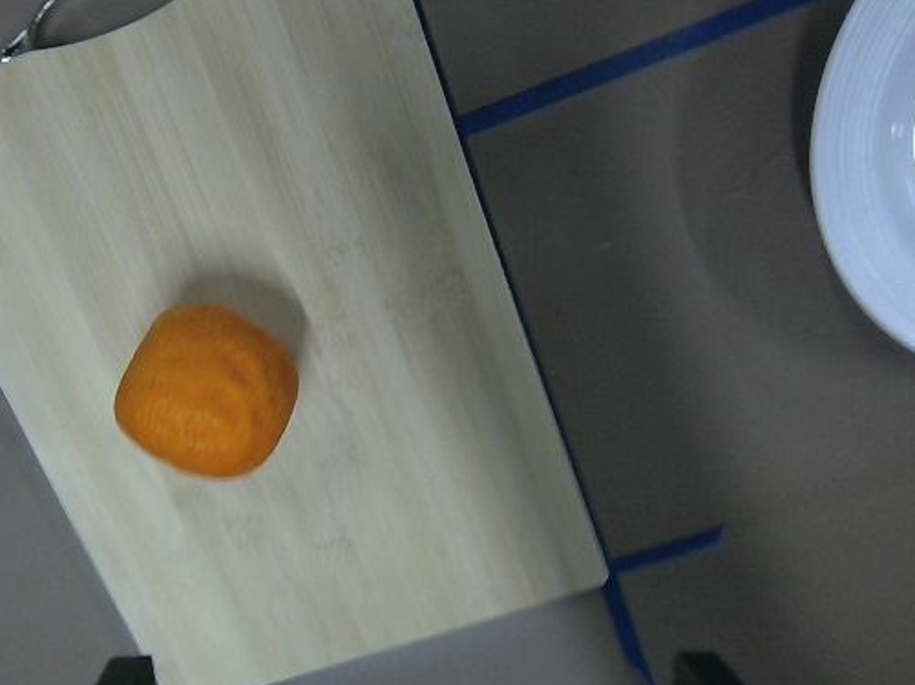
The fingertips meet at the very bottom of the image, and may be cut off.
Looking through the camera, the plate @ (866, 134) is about three hundred twenty-three millimetres away.
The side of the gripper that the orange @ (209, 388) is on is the left.
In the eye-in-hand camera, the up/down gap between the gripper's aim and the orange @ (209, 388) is thirty-six millimetres up.
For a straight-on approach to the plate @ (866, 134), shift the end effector one hundred eighty-nine millimetres to the right and one hundred thirty-two millimetres up.
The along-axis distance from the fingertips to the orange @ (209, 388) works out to one hundred fifty-eight millimetres.
